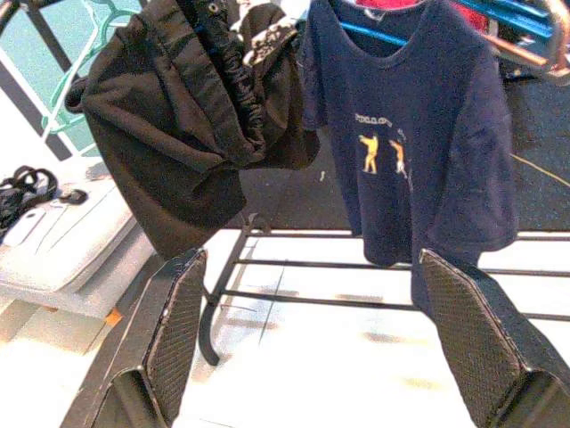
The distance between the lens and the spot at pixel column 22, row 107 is 126.5 centimetres.
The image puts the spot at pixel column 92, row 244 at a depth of 93.7 centimetres.
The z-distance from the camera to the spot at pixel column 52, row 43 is 66.2 centimetres.
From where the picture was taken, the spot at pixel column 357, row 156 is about 60.5 centimetres away.
